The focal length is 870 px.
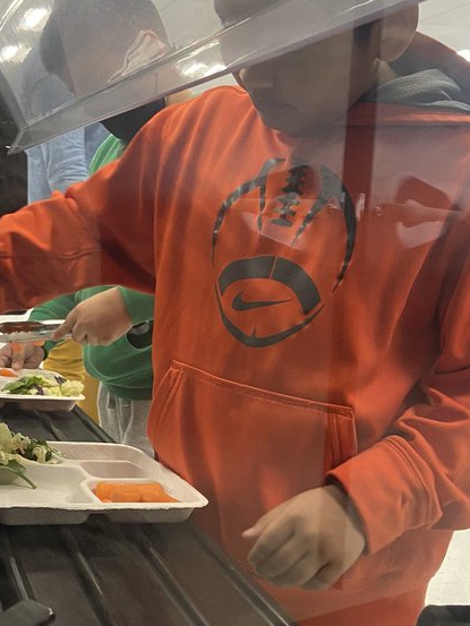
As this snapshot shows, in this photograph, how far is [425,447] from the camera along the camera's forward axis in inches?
21.3

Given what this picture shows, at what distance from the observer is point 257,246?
64cm

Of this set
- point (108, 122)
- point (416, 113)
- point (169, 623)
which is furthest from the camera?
point (108, 122)

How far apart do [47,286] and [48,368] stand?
557 millimetres

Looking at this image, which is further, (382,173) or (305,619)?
(305,619)

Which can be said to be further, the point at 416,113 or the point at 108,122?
the point at 108,122

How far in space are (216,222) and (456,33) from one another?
28cm

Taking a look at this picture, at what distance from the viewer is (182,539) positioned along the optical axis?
2.67 feet

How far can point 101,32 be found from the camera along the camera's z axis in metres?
0.71

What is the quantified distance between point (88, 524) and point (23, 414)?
509 millimetres

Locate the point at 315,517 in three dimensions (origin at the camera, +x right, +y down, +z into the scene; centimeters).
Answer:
(6, 14, 59)

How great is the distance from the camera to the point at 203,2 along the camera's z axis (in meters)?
0.58

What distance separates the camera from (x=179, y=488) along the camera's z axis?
2.86 feet

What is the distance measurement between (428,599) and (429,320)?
0.17 meters

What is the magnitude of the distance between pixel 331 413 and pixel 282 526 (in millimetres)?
99

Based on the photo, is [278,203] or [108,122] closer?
[278,203]

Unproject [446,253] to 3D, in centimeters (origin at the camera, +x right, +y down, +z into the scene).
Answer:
(12, -3, 52)

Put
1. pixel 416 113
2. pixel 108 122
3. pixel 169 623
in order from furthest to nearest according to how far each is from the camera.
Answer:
1. pixel 108 122
2. pixel 169 623
3. pixel 416 113

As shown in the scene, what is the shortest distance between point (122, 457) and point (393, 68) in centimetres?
63

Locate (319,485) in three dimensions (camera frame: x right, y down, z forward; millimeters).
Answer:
(59, 120, 597)

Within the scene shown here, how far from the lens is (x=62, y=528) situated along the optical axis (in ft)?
2.77

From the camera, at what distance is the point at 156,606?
688 millimetres

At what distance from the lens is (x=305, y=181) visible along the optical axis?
61 cm
